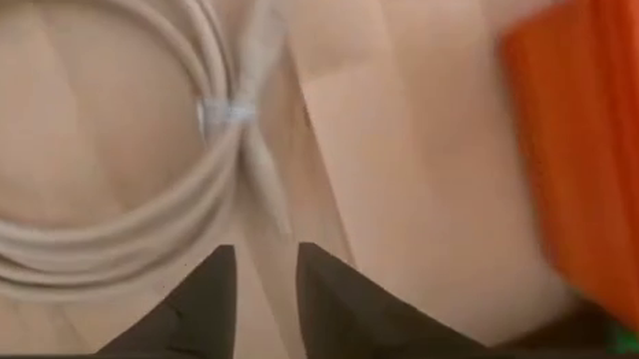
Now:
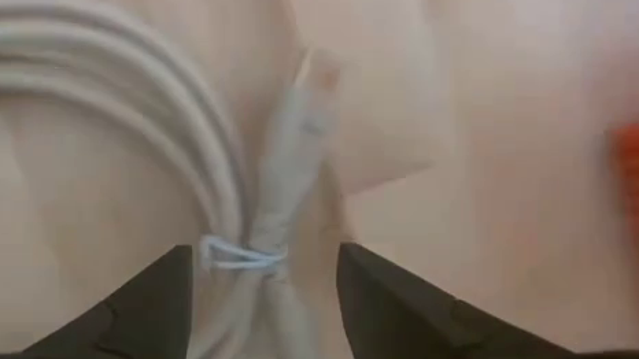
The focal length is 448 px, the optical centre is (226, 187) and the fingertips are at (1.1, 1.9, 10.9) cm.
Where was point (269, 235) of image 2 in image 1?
[247, 94]
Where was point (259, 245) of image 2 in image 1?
[240, 101]
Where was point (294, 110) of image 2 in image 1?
[264, 1]
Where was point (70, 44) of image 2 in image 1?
out of view
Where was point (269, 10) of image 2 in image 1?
out of view
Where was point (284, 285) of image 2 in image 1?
[256, 136]
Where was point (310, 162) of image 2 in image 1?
[276, 38]
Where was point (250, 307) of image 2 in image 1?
[233, 152]
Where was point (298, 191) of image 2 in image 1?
[268, 62]
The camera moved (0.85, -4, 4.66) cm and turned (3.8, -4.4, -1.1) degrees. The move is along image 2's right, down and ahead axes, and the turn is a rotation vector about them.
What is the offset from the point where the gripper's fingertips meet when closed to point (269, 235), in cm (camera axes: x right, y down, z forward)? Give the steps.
Same point in image 1: (247, 94)
Lens distortion: small
Without the rotation = (247, 94) rotated by (-3.8, 4.4, 1.1) degrees = (283, 125)
Shift in y = 125 − 235 = -110 px
Pixels from centre = 125 − 187 = -62 px
Depth = (focal length × move down − pixels from centre × move ahead) ÷ shift = (448 × (-4) − (-62) × 4.66) ÷ (-110) = (-1792 − (-288.92)) ÷ (-110) = -1503.08 ÷ (-110) = 13.7 cm
Right of the camera = (x − centre x) × depth ÷ focal length = (269 − 226) × 13.7 ÷ 448 = 1.3 cm
Down from the camera = (y − centre y) × depth ÷ focal length = (235 − 187) × 13.7 ÷ 448 = 1.5 cm
Offset = (right, down, depth) − fingertips = (1.3, 1.5, 13.7) − (1.1, 1.9, 10.9) = (0.2, -0.4, 2.8) cm
Is that point where the fingertips would close? no
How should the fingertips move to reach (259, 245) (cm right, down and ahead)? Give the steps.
Same point in image 1: (240, 101)
Lens distortion: small
Without the rotation = (240, 101) rotated by (-3.8, 4.4, 1.1) degrees = (276, 132)
Shift in y = 132 − 245 = -113 px
Pixels from centre = 132 − 187 = -55 px
Depth = (focal length × move down − pixels from centre × move ahead) ÷ shift = (448 × (-4) − (-55) × 4.66) ÷ (-113) = (-1792 − (-256.3)) ÷ (-113) = -1535.7 ÷ (-113) = 13.6 cm
Right of the camera = (x − centre x) × depth ÷ focal length = (259 − 226) × 13.6 ÷ 448 = 1.0 cm
Down from the camera = (y − centre y) × depth ÷ focal length = (245 − 187) × 13.6 ÷ 448 = 1.8 cm
Offset = (right, down, depth) − fingertips = (1.0, 1.8, 13.6) − (1.1, 1.9, 10.9) = (-0.1, -0.1, 2.7) cm
Is that point where the fingertips would close? no
